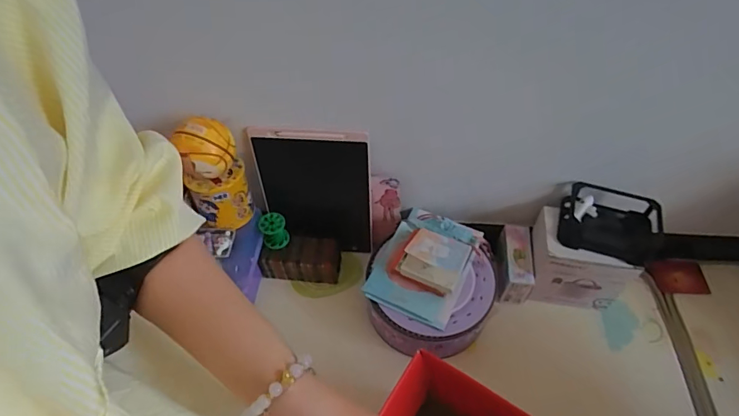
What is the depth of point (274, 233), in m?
0.767
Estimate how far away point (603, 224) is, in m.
0.654
